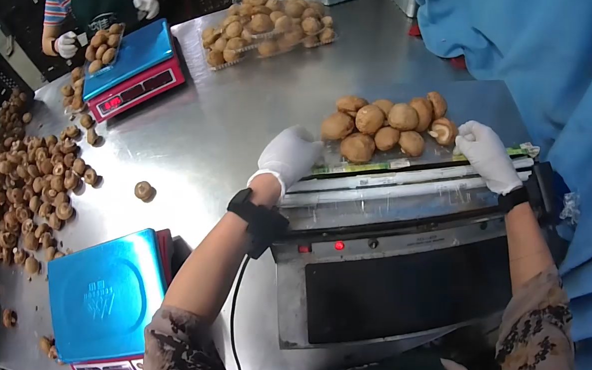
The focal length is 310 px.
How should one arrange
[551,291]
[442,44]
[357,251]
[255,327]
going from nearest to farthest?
[551,291], [357,251], [255,327], [442,44]

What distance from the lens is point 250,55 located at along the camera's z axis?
792 millimetres

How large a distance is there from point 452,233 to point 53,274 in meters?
0.743

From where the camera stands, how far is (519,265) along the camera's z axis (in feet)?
1.045

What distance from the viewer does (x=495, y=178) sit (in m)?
0.354

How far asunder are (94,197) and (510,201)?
0.869 m

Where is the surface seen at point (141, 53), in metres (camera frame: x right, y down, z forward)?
(-0.430, -0.359, 0.717)

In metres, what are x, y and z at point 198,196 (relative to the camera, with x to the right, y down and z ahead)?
(-0.215, 0.027, 0.654)

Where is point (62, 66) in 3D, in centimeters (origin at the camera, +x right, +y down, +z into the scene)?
(-165.5, -79.2, 157.7)

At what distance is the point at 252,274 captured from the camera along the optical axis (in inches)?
21.83

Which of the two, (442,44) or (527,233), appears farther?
(442,44)

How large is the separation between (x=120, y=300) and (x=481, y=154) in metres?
0.622

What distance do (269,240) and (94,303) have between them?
0.362 meters

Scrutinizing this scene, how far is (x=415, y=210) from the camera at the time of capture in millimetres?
422

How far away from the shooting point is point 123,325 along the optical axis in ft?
1.402

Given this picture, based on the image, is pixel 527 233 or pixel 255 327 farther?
pixel 255 327

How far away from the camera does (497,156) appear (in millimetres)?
356

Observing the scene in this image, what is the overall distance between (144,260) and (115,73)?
1.757 feet

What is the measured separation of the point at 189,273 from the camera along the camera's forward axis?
300 mm

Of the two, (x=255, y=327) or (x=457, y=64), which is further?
(x=457, y=64)

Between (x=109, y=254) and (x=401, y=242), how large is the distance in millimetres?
507

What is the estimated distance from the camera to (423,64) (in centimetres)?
85.2

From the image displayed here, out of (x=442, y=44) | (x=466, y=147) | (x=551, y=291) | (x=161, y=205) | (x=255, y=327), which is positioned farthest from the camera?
(x=442, y=44)
